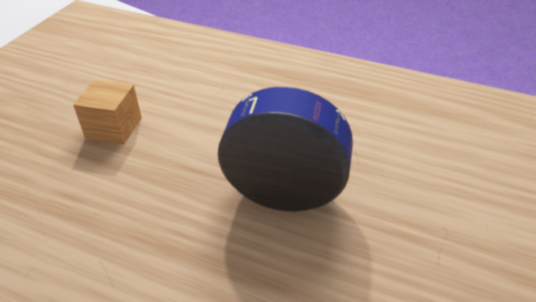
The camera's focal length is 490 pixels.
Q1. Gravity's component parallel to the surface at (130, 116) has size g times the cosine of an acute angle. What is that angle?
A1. 0°

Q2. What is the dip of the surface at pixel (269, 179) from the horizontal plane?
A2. 90°

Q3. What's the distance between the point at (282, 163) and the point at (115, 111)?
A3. 15 cm

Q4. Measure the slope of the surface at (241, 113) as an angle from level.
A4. 39°

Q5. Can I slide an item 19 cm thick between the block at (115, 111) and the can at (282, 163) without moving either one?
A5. no

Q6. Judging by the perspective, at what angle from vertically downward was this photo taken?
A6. 47°

